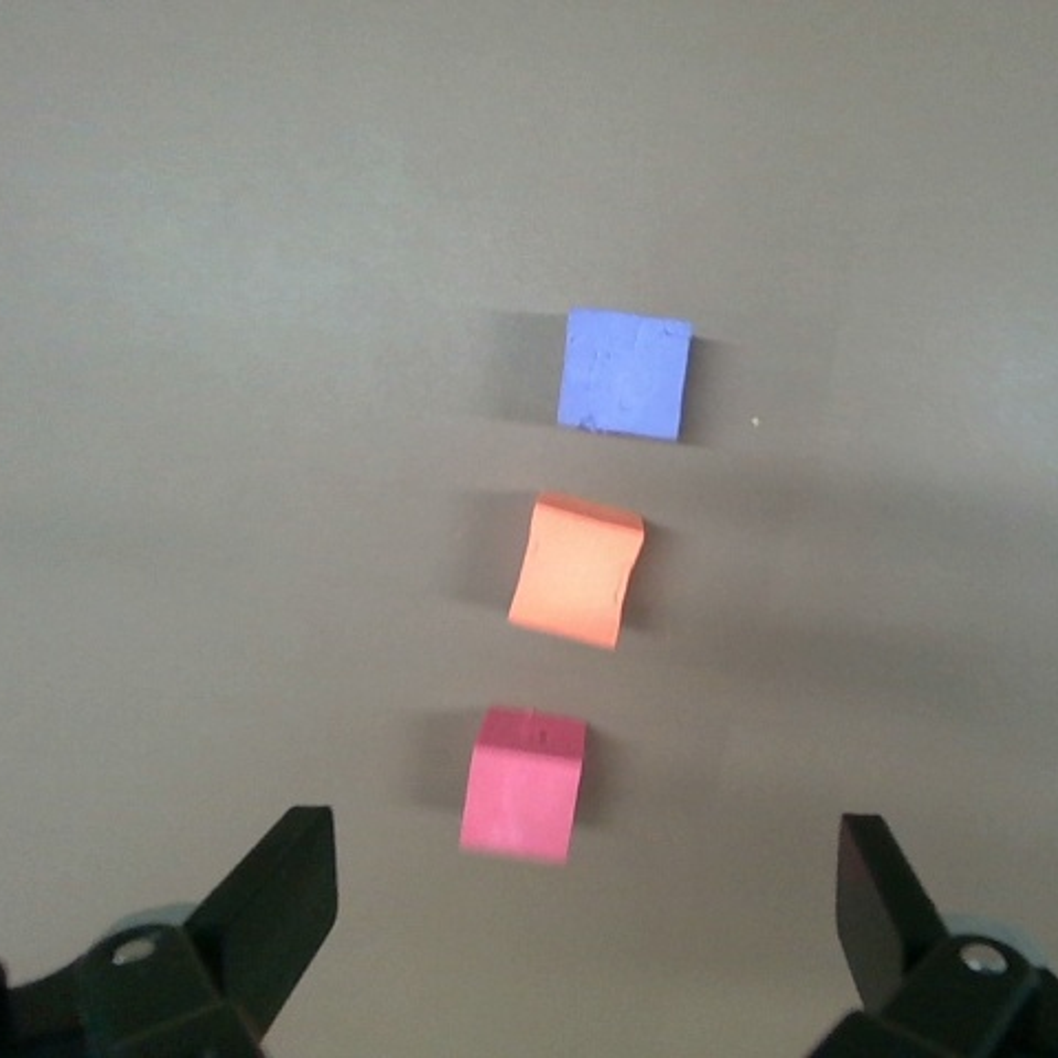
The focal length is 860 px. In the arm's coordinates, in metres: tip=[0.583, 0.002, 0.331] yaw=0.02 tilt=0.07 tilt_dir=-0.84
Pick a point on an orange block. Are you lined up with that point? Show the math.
Orange block: pixel (583, 545)
Going straight down, the gripper lands at: (598, 579)
Offset right in the picture ≈ -0.008 m
Offset up in the picture ≈ 0.018 m
Picture right, in the arm's axes = (cos(yaw), sin(yaw)) = (cos(0.02), sin(0.02)) = (1.000, 0.020)
Picture up, in the arm's axes = (-sin(yaw), cos(yaw)) = (-0.020, 1.000)
Move = offset right · picture right + offset up · picture up = -0.008 · (1.000, 0.020) + 0.018 · (-0.020, 1.000) = (-0.008, 0.018) m
New position = tip + move = (0.583, 0.002) + (-0.008, 0.018) = (0.575, 0.020) m
Length of the move = √((-0.008)² + 0.018²) = 0.01970 m
Lined up (within 0.02 m)? 0.01970 < 0.02, so yes
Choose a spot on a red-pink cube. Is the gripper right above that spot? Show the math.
Red-pink cube: pixel (525, 772)
Going straight down, the gripper lands at: (598, 579)
Offset right in the picture ≈ -0.043 m
Offset up in the picture ≈ -0.105 m
Picture right, in the arm's axes = (cos(yaw), sin(yaw)) = (cos(0.02), sin(0.02)) = (1.000, 0.020)
Picture up, in the arm's axes = (-sin(yaw), cos(yaw)) = (-0.020, 1.000)
Move = offset right · picture right + offset up · picture up = -0.043 · (1.000, 0.020) + (-0.105) · (-0.020, 1.000) = (-0.041, -0.106) m
New position = tip + move = (0.583, 0.002) + (-0.041, -0.106) = (0.542, -0.104) m
Length of the move = √((-0.041)² + (-0.106)²) = 0.114 m
Lined up (within 0.02 m)? 0.114 ≥ 0.02, so no
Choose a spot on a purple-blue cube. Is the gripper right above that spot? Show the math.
Purple-blue cube: pixel (627, 362)
Going straight down, the gripper lands at: (598, 579)
Offset right in the picture ≈ 0.017 m
Offset up in the picture ≈ 0.112 m
Picture right, in the arm's axes = (cos(yaw), sin(yaw)) = (cos(0.02), sin(0.02)) = (1.000, 0.020)
Picture up, in the arm's axes = (-sin(yaw), cos(yaw)) = (-0.020, 1.000)
Move = offset right · picture right + offset up · picture up = 0.017 · (1.000, 0.020) + 0.112 · (-0.020, 1.000) = (0.015, 0.112) m
New position = tip + move = (0.583, 0.002) + (0.015, 0.112) = (0.598, 0.114) m
Length of the move = √(0.015² + 0.112²) = 0.113 m
Lined up (within 0.02 m)? 0.113 ≥ 0.02, so no
